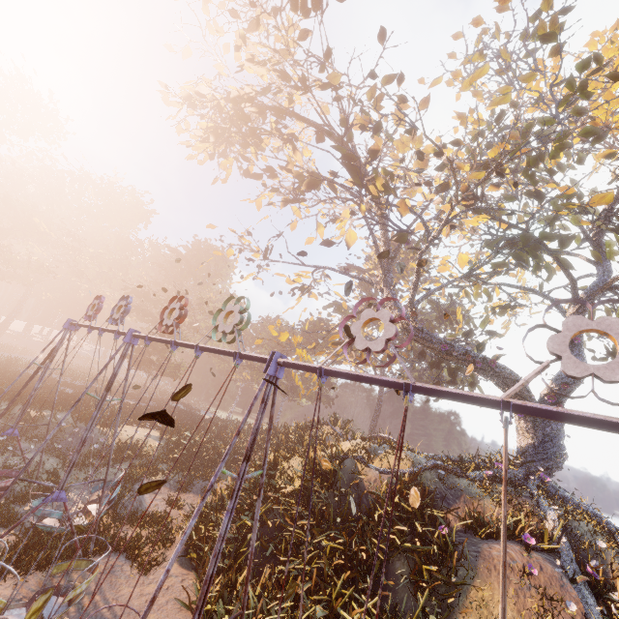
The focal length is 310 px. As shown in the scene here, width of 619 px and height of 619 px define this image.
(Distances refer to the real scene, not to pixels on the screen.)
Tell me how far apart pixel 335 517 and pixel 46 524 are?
27.9ft

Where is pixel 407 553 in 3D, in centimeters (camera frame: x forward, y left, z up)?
(936, -297, -739)

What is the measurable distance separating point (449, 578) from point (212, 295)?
72.6 metres

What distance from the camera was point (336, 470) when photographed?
441 inches

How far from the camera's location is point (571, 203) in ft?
42.1

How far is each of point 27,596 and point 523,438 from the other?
62.0 ft

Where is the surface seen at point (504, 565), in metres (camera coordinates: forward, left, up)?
(3.11, -1.96, -2.57)

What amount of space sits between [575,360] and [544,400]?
1584 centimetres

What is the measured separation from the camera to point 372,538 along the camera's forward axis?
29.9 feet

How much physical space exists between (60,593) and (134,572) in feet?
9.69

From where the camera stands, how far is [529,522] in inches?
405

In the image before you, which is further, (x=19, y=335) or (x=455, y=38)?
(x=19, y=335)

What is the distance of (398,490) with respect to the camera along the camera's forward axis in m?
10.6

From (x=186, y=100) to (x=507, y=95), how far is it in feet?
57.9

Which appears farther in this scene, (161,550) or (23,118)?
(23,118)

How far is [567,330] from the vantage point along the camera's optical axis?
11.1 feet

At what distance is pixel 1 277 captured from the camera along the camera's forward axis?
50781 millimetres

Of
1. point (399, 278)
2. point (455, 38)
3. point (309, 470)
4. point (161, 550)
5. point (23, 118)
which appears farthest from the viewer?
point (23, 118)

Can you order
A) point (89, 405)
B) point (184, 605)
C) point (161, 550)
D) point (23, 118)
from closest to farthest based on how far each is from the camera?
point (184, 605) < point (161, 550) < point (89, 405) < point (23, 118)

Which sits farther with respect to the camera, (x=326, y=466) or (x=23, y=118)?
(x=23, y=118)

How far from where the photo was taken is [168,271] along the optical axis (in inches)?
2106

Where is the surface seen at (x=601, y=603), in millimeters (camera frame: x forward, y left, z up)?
(8484, -7994, -8047)

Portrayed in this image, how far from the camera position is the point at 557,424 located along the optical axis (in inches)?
590
